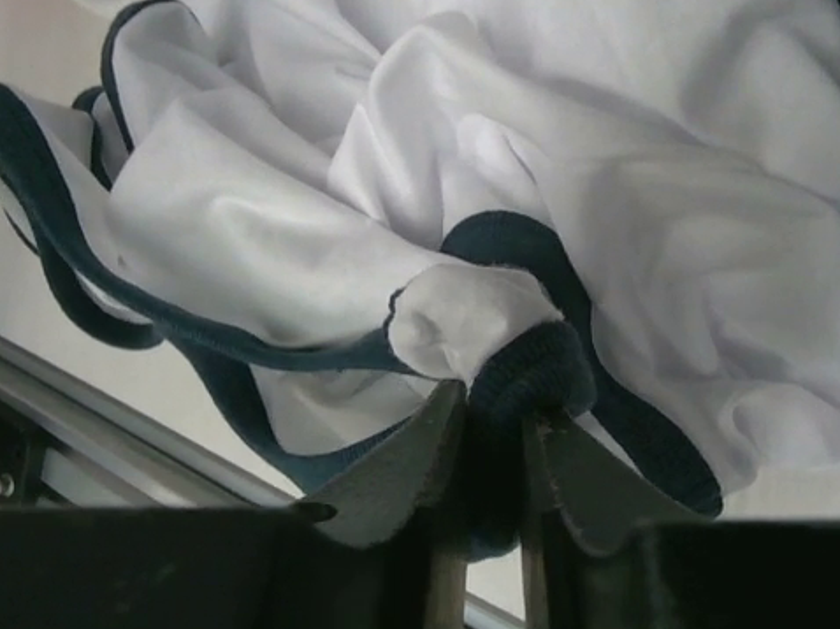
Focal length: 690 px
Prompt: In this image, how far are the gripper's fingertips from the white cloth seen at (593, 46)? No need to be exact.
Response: 7 cm.

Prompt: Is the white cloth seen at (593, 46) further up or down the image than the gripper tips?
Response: Up.

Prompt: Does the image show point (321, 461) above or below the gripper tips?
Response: Below.

